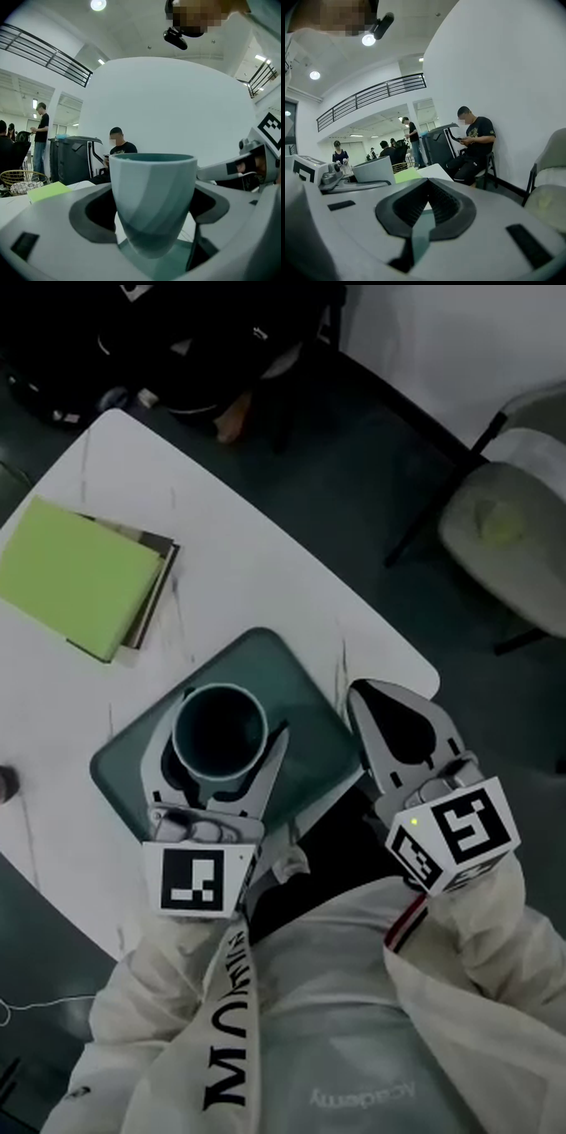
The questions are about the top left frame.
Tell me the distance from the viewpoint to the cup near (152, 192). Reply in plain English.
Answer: 0.07 meters, roughly.
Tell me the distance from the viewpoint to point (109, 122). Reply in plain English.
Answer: 1.59 meters, roughly.
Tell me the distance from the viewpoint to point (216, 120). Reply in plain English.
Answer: 0.79 meters, roughly.
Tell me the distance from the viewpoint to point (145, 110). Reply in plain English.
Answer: 1.26 meters, roughly.
